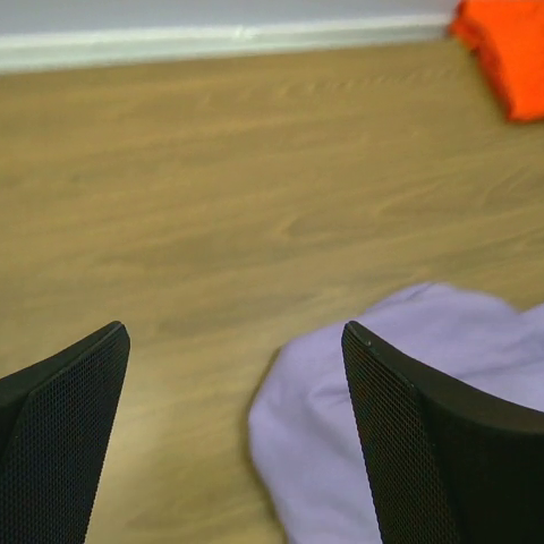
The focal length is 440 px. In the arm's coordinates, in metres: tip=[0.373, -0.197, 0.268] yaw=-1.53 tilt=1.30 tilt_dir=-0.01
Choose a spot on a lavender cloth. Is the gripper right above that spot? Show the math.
Lavender cloth: at (541, 357)
Going straight down, the gripper lands at: (195, 412)
Error right in the picture: about 0.350 m
Error up in the picture: about 0.055 m
Picture right, in the arm's axes = (cos(yaw), sin(yaw)) = (cos(-1.53), sin(-1.53)) = (0.041, -0.999)
Picture up, in the arm's axes = (-sin(yaw), cos(yaw)) = (0.999, 0.041)
Move = error right * picture right + error up * picture up = 0.350 * (0.041, -0.999) + 0.055 * (0.999, 0.041) = (0.069, -0.347) m
Goal = tip + move = (0.373, -0.197) + (0.069, -0.347) = (0.442, -0.544) m
Length of the move = sqrt(0.069^2 + (-0.347)^2) = 0.354 m
Lined up (within 0.02 m)? 0.354 >= 0.02, so no
